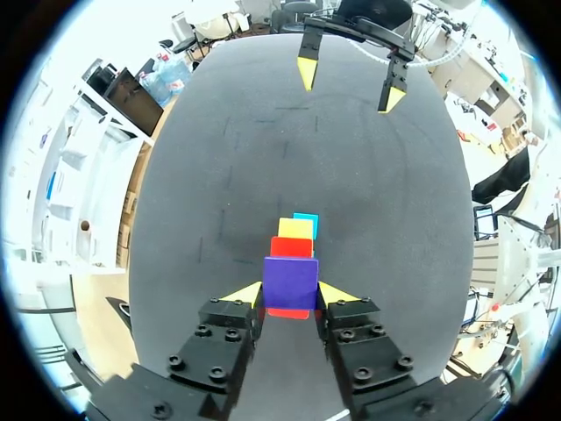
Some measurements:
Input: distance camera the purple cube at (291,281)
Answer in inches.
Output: Depth: 3.8 inches.
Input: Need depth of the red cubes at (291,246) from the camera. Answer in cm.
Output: I'd estimate 15.0 centimeters.
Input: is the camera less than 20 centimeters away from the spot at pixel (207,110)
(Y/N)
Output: N
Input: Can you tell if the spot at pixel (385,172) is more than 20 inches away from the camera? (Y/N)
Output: N
